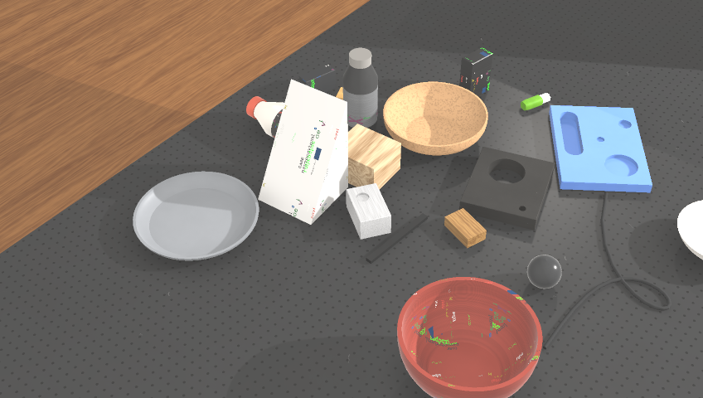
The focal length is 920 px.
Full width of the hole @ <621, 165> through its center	4.4 centimeters
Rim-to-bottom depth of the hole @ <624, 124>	0.5 centimeters
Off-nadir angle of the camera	47°
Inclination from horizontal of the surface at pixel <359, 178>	90°
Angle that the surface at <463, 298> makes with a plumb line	16°
